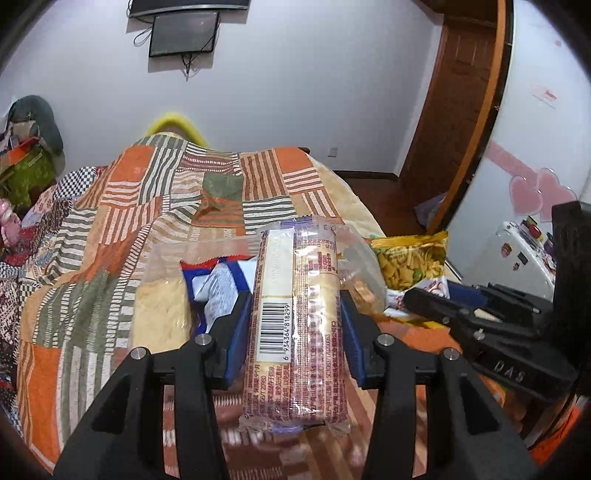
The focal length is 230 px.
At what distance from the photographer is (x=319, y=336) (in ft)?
0.295

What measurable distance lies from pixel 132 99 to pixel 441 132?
7.890ft

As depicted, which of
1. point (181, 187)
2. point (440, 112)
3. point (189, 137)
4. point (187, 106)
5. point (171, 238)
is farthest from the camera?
point (440, 112)

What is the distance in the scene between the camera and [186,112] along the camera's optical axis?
116.7 cm

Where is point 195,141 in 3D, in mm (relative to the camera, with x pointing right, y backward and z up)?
(-677, -1313, 647)

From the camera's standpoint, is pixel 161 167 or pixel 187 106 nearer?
pixel 161 167

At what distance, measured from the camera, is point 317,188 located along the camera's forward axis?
60.7 cm

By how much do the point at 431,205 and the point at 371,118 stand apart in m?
0.904

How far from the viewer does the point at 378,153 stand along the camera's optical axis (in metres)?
2.017

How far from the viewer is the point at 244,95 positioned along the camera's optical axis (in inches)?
49.16

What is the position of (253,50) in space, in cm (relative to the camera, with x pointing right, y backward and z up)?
(-27.1, -104.6, 118.7)

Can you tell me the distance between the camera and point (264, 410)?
0.234 feet

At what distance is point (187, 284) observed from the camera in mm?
159

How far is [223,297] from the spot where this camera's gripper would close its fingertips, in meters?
0.049

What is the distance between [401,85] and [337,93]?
2.316 ft

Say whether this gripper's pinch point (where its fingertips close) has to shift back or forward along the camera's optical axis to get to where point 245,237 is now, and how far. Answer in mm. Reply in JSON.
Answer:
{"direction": "forward", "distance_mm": 128}

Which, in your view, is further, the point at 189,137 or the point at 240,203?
the point at 189,137

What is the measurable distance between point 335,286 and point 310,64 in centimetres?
167.0

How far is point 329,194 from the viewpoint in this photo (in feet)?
1.956

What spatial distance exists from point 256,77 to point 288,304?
5.095 feet

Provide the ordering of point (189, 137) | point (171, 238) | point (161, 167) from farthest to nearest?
point (189, 137) → point (161, 167) → point (171, 238)

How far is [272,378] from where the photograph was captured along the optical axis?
3.14 inches

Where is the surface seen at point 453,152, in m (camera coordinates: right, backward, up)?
(1.346, -1.508, 0.743)

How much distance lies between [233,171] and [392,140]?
6.277 feet

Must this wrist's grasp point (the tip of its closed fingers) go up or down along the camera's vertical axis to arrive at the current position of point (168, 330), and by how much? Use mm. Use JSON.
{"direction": "down", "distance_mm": 33}

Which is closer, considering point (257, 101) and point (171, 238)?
point (171, 238)

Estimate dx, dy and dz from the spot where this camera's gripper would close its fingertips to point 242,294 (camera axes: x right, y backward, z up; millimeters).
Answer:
(-26, 25, 8)
